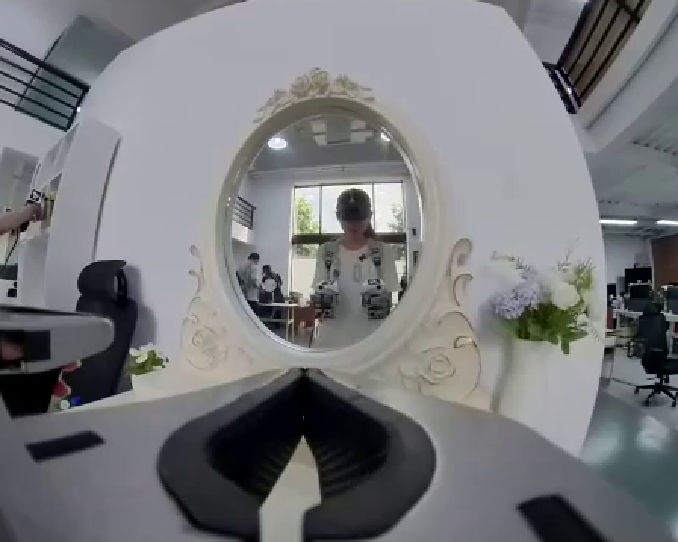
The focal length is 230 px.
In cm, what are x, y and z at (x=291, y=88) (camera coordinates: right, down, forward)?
(-10.7, -45.3, 46.3)

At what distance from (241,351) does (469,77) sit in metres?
0.850

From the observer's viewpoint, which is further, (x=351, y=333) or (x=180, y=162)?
(x=180, y=162)

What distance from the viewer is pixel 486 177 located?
1.333 feet

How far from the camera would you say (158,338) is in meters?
0.616

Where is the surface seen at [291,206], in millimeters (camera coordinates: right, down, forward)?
(-108, -148, 504)

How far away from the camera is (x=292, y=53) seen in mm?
494

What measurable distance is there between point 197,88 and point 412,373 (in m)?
1.070

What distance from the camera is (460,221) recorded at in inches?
16.00

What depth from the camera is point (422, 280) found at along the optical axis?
1.333 ft

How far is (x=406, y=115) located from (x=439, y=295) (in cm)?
37.8

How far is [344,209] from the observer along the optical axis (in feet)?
1.580

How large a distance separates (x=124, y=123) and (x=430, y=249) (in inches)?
64.51

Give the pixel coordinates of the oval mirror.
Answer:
(332, 236)

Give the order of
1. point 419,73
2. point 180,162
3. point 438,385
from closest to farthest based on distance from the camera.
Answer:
1. point 438,385
2. point 419,73
3. point 180,162

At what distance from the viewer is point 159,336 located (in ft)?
2.015

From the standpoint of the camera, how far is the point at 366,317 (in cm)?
44.7

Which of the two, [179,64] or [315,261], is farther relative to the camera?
[179,64]
